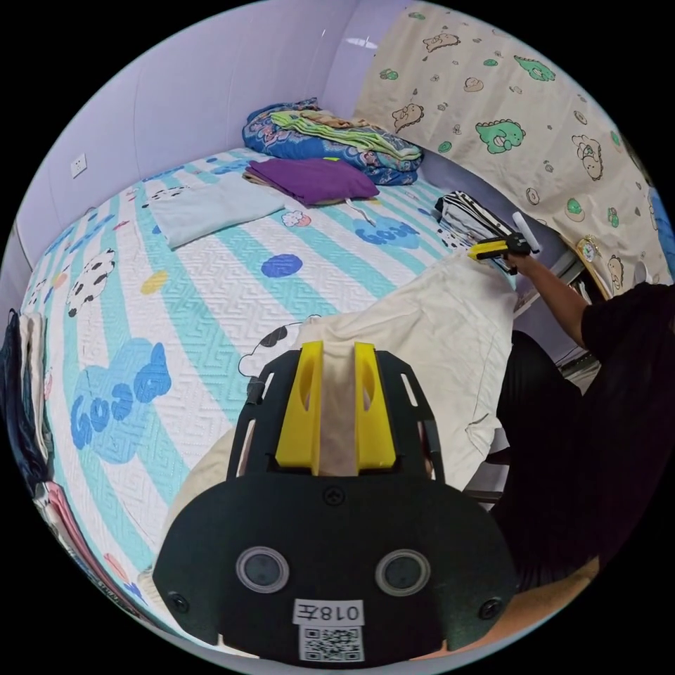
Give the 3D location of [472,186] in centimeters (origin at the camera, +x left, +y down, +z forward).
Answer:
(-69.7, -81.3, 68.5)

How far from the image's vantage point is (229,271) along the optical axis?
0.303m

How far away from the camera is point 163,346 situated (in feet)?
0.699

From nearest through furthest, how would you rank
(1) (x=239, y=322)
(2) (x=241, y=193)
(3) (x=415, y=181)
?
1. (1) (x=239, y=322)
2. (2) (x=241, y=193)
3. (3) (x=415, y=181)

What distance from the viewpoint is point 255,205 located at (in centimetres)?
39.5

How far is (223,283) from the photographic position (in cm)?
28.9

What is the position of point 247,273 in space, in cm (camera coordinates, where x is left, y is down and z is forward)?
(16.0, -12.0, 30.9)

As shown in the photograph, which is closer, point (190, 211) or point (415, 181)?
point (190, 211)

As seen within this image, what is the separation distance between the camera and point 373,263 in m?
0.393

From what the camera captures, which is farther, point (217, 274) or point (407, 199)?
point (407, 199)

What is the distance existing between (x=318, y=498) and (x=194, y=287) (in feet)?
1.165

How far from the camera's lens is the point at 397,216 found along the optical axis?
57.3 centimetres

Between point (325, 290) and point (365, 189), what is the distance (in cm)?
49.0

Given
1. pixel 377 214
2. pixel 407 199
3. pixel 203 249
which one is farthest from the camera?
pixel 407 199

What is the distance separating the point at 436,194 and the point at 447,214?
442mm

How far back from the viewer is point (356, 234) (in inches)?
17.39

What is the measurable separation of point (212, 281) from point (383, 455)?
352mm

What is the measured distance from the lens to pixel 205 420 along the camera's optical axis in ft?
0.618

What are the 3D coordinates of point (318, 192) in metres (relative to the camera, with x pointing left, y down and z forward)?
(0.056, -0.411, 0.446)

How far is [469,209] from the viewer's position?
55.7 cm

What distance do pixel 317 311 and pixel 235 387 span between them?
0.530 ft

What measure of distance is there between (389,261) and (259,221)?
12.55 inches

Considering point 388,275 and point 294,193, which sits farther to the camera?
point 294,193
